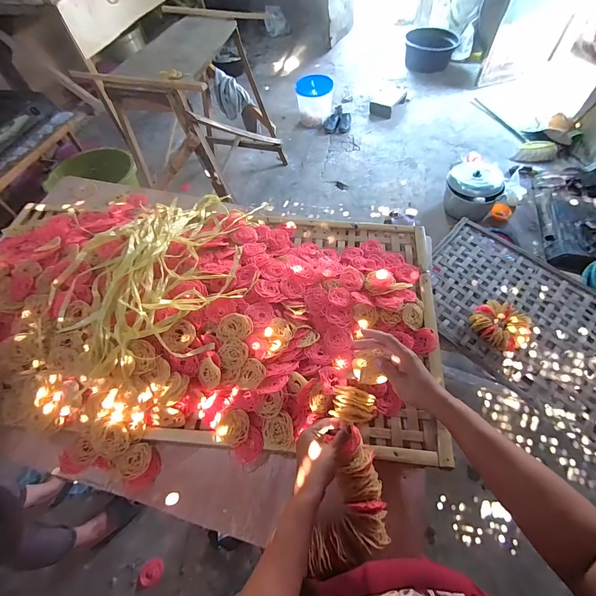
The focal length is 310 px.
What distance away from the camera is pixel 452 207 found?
184.2 centimetres

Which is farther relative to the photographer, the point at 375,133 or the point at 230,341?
the point at 375,133

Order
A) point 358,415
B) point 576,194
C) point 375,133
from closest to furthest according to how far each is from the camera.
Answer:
point 358,415 < point 576,194 < point 375,133

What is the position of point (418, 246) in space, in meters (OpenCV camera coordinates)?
(0.339, -0.147, 0.862)

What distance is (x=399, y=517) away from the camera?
0.580 metres

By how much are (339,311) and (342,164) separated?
76.77 inches

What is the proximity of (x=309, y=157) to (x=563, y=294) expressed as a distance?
193.9cm

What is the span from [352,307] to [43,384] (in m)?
0.660

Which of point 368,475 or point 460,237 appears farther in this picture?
point 460,237

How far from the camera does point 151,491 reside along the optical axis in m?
0.618

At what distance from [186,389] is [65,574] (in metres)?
1.135

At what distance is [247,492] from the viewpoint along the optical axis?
0.606 m

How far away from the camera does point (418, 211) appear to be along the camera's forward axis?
201.1 cm

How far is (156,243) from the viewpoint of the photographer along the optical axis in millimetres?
750

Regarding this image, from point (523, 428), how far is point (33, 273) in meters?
1.747

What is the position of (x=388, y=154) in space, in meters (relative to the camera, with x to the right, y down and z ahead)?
(0.710, -1.121, 2.375)

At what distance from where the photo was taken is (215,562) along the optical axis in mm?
1182

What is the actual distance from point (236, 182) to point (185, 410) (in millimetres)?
2002

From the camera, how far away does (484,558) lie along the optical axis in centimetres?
109.5

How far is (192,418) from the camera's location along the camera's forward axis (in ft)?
2.167

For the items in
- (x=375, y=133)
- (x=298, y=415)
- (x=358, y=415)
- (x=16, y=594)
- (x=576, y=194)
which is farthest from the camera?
(x=375, y=133)

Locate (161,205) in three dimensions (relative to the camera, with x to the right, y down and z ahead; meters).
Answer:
(-0.430, -0.296, 1.001)

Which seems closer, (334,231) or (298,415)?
(298,415)
